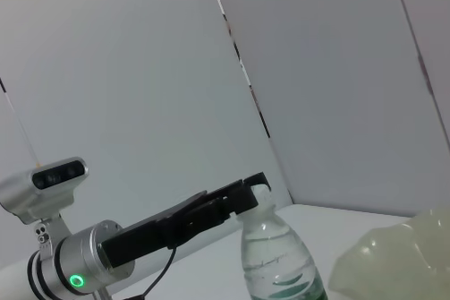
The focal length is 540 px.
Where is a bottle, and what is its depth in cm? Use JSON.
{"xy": [284, 284], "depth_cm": 43.3}
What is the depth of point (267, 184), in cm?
44.5
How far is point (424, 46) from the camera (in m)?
0.612
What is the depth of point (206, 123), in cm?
98.3
